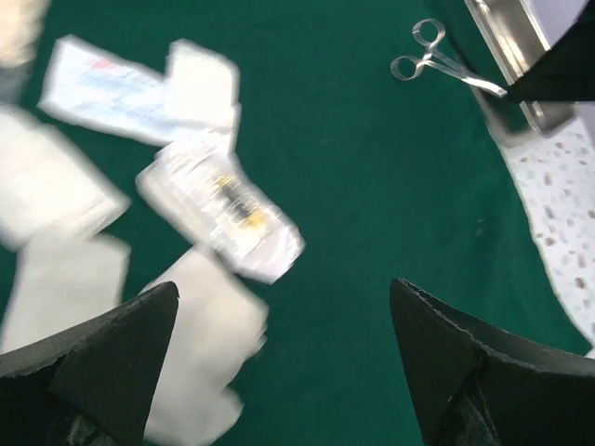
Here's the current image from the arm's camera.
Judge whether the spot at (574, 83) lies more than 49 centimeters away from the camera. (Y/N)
N
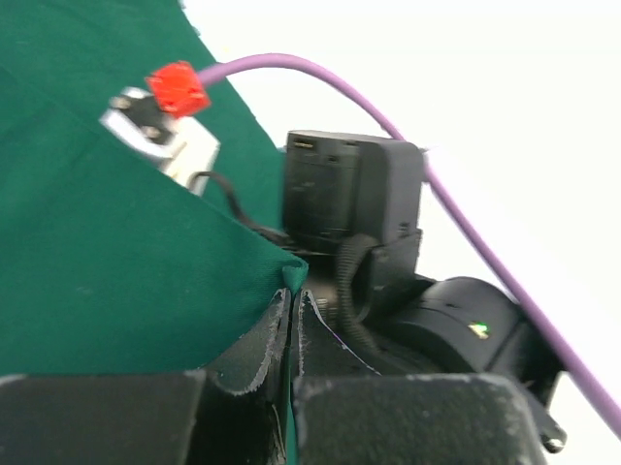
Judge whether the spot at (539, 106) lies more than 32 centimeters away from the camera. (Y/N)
Y
